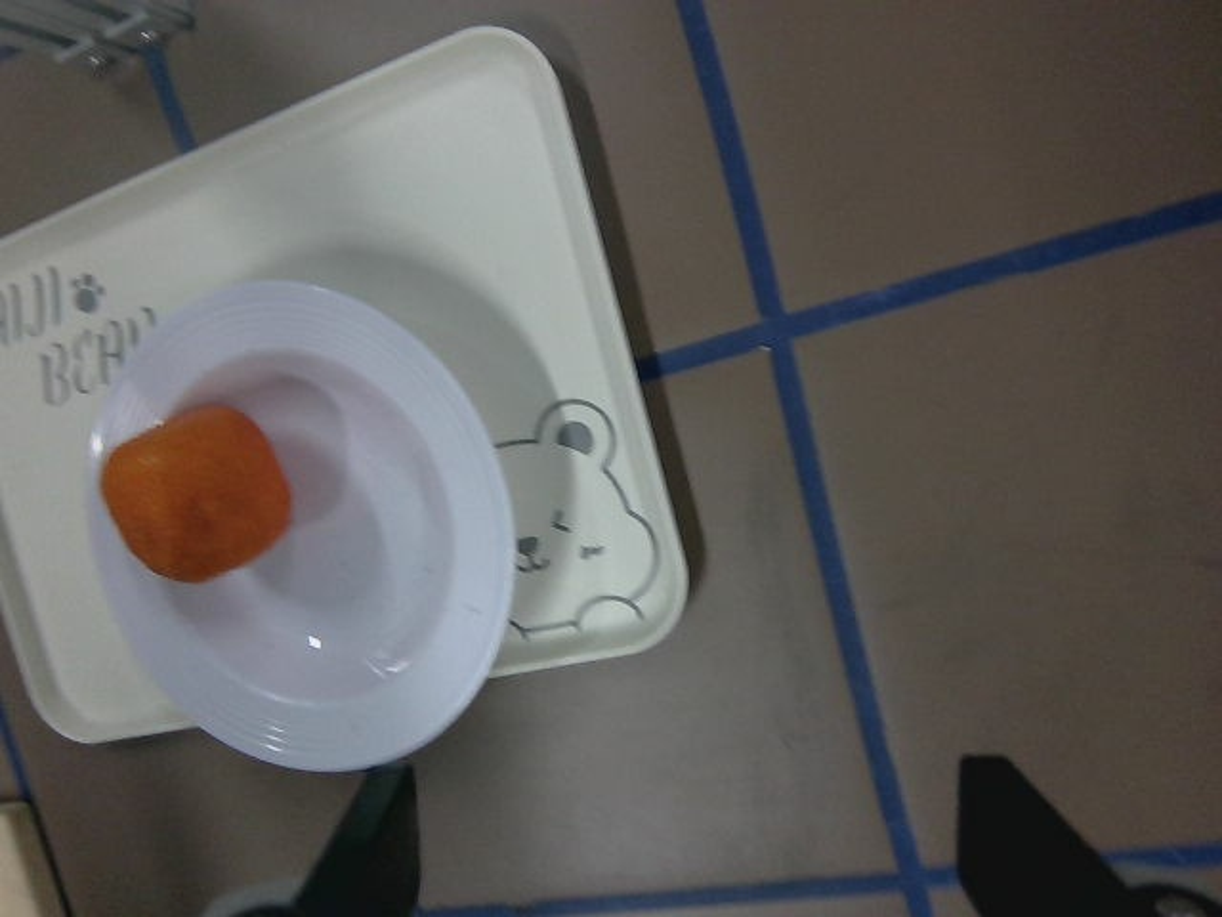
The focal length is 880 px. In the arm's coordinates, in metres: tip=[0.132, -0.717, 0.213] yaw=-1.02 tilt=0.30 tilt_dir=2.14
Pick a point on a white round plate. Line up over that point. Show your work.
White round plate: at (325, 658)
Going straight down, the gripper lands at: (800, 552)
Error right in the image ≈ -0.229 m
Error up in the image ≈ -0.063 m
Image right, in the arm's axes = (cos(yaw), sin(yaw)) = (cos(-1.02), sin(-1.02)) = (0.523, -0.852)
Image up, in the arm's axes = (-sin(yaw), cos(yaw)) = (0.852, 0.523)
Move = error right * image right + error up * image up = -0.229 * (0.523, -0.852) + (-0.063) * (0.852, 0.523) = (-0.173, 0.162) m
Target = tip + move = (0.132, -0.717) + (-0.173, 0.162) = (-0.041, -0.555) m
Length of the move = sqrt((-0.173)^2 + 0.162^2) = 0.237 m
Lined up already (within 0.02 m)? 0.237 >= 0.02, so no
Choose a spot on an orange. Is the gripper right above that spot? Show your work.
Orange: at (197, 497)
Going straight down, the gripper lands at: (800, 552)
Error right in the image ≈ -0.241 m
Error up in the image ≈ 0.025 m
Image right, in the arm's axes = (cos(yaw), sin(yaw)) = (cos(-1.02), sin(-1.02)) = (0.523, -0.852)
Image up, in the arm's axes = (-sin(yaw), cos(yaw)) = (0.852, 0.523)
Move = error right * image right + error up * image up = -0.241 * (0.523, -0.852) + 0.025 * (0.852, 0.523) = (-0.105, 0.218) m
Target = tip + move = (0.132, -0.717) + (-0.105, 0.218) = (0.027, -0.499) m
Length of the move = sqrt((-0.105)^2 + 0.218^2) = 0.242 m
Lined up (within 0.02 m)? 0.242 >= 0.02, so no
